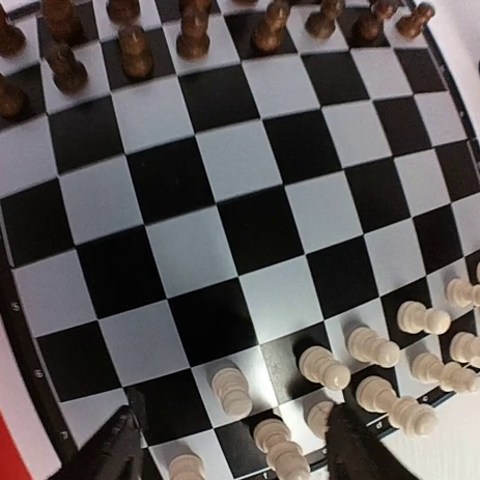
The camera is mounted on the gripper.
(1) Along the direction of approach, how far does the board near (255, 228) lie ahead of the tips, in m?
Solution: about 0.079 m
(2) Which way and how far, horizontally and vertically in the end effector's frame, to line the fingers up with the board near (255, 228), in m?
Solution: right 0.009 m / up 0.028 m
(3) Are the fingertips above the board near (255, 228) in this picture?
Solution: no
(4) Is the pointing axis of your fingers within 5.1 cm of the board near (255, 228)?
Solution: yes
